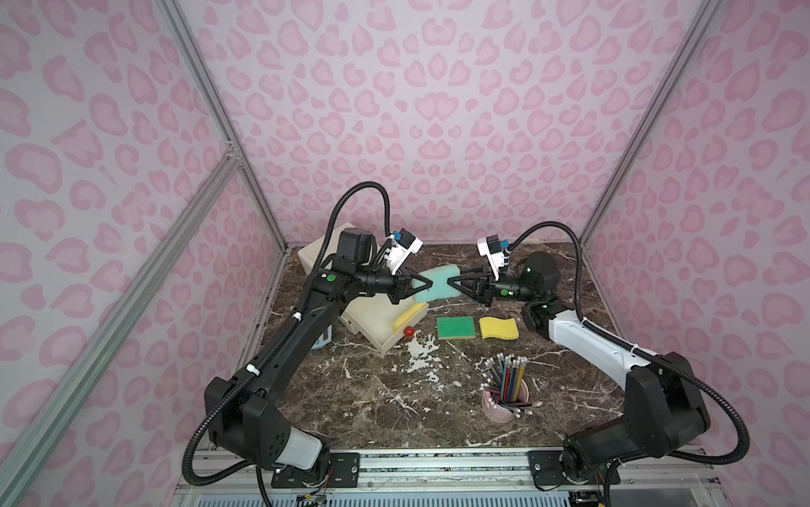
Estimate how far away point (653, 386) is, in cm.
43.6
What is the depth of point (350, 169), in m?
1.034
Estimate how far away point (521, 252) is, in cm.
120.3
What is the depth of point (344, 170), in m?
1.037
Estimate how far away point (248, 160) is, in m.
0.992
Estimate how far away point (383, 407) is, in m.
0.848
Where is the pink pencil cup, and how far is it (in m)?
(495, 414), 0.825 m
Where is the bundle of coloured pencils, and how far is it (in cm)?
(503, 376), 77.7 cm
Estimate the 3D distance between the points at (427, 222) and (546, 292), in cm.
65.1
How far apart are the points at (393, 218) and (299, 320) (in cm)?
75.3
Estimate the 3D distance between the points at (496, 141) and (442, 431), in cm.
84.3
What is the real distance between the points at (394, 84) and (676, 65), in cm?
70.7
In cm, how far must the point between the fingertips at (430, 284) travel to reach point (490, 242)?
16.3
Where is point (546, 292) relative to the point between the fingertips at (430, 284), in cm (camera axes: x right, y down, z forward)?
23.5, 1.2, -7.1
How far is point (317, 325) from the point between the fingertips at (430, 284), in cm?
29.0
